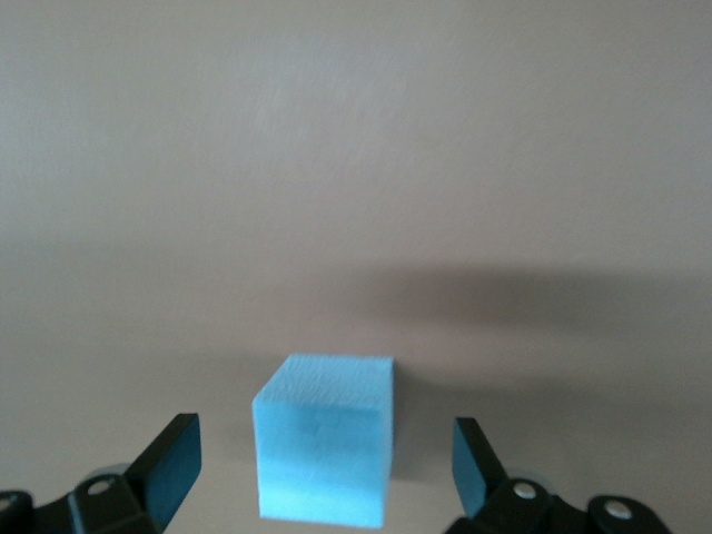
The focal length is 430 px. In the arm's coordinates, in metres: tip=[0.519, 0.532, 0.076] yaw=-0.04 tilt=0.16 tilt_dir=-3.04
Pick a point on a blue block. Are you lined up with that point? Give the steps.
Blue block: at (323, 414)
Spot straight below the gripper: (344, 392)
Offset right in the picture ≈ -0.008 m
Offset up in the picture ≈ -0.006 m
Picture right, in the arm's axes = (cos(yaw), sin(yaw)) = (cos(-0.04), sin(-0.04)) = (0.999, -0.040)
Picture up, in the arm's axes = (-sin(yaw), cos(yaw)) = (0.040, 0.999)
Move = offset right × picture right + offset up × picture up = -0.008 × (0.999, -0.040) + (-0.006) × (0.040, 0.999) = (-0.008, -0.006) m
Goal = tip + move = (0.519, 0.532) + (-0.008, -0.006) = (0.511, 0.526) m
Length of the move = √((-0.008)² + (-0.006)²) = 0.010 m
Lined up (within 0.02 m)? 0.010 < 0.02, so yes
